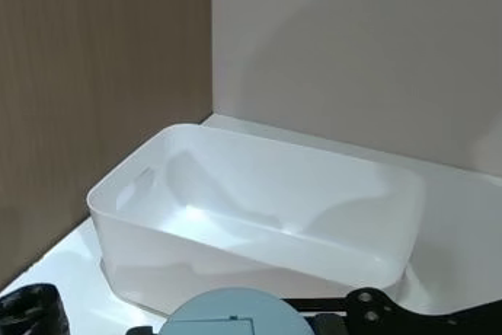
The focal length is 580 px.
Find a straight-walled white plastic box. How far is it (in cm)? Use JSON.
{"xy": [211, 207], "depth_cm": 71.2}
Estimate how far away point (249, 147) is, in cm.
65.2
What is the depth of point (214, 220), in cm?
70.4
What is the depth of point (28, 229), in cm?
62.7
